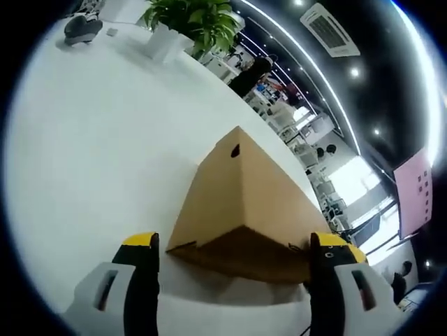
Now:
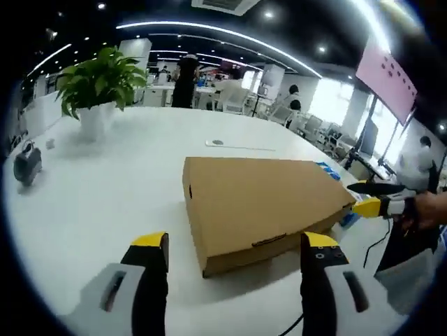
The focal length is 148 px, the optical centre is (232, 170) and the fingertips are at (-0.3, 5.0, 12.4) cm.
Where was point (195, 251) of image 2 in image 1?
[178, 220]
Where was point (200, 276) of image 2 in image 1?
[164, 249]
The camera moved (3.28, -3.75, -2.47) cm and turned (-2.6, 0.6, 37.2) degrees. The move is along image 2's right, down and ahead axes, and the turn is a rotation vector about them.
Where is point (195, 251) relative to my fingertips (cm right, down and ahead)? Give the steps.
Match in image 1: (178, 220)
Lens distortion: too large to triangulate
Depth by eye ~ 18.0 cm
Right of the camera ~ -5.1 cm
Down from the camera ~ 11.4 cm
Offset = (right, down, depth) - fingertips = (-5.1, 11.4, 18.0) - (-0.3, 5.0, 12.4) = (-4.8, 6.4, 5.6) cm
Between the fingers? no
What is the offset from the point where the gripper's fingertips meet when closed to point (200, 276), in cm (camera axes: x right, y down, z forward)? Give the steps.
Match in image 1: (164, 249)
Lens distortion: too large to triangulate
Depth by eye ~ 15.3 cm
Right of the camera ~ -4.1 cm
Down from the camera ~ 13.9 cm
Offset = (right, down, depth) - fingertips = (-4.1, 13.9, 15.3) - (-0.3, 5.0, 12.4) = (-3.8, 8.9, 2.9) cm
Between the fingers? no
